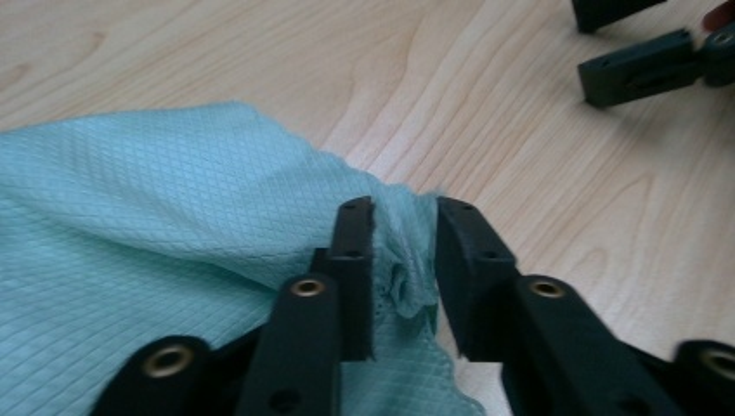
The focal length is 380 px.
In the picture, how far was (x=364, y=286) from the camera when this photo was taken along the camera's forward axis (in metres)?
0.074

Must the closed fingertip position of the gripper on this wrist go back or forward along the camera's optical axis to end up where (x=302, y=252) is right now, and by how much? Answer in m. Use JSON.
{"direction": "back", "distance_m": 0.017}

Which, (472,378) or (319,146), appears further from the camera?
(319,146)

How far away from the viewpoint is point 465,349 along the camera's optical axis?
78 millimetres

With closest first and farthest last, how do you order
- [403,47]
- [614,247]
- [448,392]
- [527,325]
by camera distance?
1. [527,325]
2. [448,392]
3. [614,247]
4. [403,47]

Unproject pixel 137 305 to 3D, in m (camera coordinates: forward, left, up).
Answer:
(0.090, 0.055, -0.023)

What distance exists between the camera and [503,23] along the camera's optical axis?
0.207 meters

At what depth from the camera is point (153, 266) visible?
0.096 meters

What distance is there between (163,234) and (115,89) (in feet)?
0.358

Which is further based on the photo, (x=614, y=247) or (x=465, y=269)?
(x=614, y=247)

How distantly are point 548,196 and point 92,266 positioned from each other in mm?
153

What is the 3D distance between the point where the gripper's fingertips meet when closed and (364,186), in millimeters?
19

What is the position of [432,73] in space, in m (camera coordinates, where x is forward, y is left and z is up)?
(0.181, -0.031, 0.065)

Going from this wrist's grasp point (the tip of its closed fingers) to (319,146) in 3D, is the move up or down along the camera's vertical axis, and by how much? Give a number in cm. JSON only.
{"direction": "up", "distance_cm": 3.3}

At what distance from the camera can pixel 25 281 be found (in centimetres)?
8.4

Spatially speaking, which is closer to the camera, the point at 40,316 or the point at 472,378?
the point at 40,316

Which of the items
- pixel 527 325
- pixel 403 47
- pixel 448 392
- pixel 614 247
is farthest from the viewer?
pixel 403 47

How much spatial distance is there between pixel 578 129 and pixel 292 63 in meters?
0.136

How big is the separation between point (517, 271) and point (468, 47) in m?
0.155

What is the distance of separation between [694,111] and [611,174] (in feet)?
0.231

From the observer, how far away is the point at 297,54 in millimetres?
180

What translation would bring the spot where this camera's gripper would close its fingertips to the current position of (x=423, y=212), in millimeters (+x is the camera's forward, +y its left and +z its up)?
(7, -8, 6)

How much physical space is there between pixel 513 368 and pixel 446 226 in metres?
0.035

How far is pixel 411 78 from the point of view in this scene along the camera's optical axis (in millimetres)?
178

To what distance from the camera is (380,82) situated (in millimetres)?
175

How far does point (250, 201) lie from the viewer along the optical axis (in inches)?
4.18

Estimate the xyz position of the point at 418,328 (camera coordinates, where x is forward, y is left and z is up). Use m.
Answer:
(0.097, -0.013, -0.031)
